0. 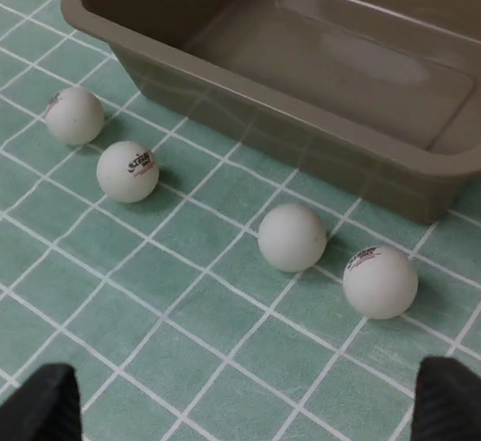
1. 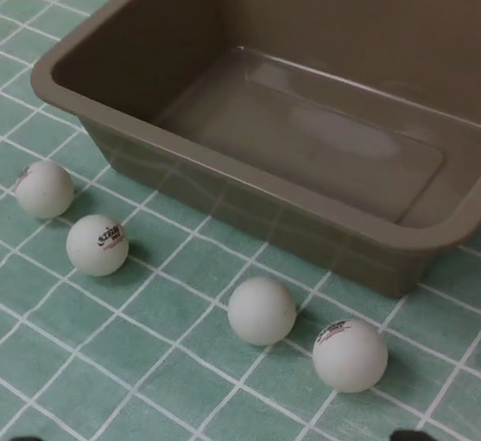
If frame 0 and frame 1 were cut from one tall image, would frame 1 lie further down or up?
Up

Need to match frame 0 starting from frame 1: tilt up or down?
Down

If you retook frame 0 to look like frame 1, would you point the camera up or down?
Up

